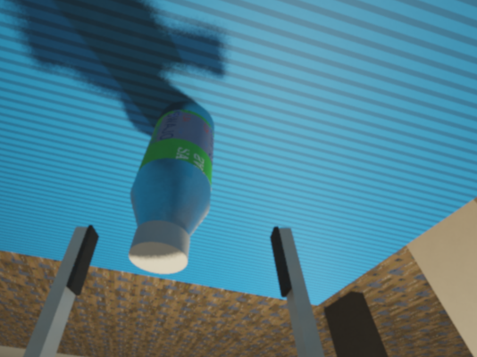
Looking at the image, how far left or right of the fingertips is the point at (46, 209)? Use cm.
18.7 cm to the left.
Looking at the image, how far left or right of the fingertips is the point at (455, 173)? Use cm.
24.2 cm to the right.
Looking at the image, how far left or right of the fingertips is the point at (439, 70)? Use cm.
17.2 cm to the right.
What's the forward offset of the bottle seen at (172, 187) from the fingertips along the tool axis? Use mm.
Approximately 29 mm.
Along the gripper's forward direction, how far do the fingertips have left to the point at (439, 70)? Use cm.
Approximately 12.0 cm.
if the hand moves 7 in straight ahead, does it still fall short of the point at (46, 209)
Nope.
